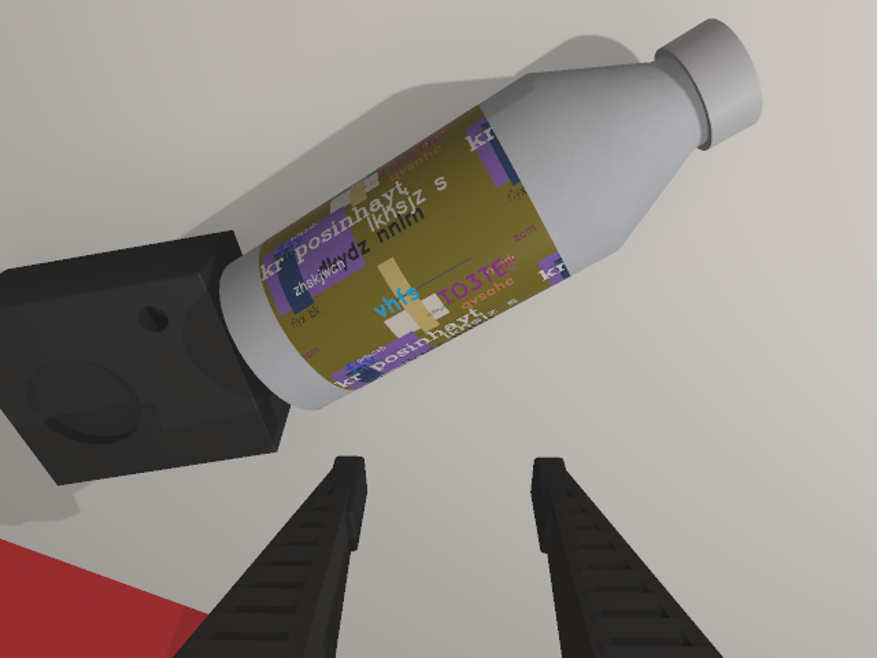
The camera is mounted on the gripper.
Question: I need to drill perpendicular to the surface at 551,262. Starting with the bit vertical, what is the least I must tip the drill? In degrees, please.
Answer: 24

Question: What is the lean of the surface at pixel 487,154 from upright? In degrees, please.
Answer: 42

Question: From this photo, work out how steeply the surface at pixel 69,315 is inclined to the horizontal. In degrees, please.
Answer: 0

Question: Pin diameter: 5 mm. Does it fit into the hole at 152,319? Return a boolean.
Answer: true

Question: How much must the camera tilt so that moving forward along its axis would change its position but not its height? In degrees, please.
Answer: 59

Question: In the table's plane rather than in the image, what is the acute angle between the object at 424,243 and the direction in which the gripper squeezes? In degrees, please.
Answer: 31

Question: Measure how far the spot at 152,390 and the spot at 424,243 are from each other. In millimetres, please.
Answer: 108

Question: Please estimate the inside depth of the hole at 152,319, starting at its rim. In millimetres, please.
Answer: 10

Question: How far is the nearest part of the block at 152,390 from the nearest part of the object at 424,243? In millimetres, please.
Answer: 4

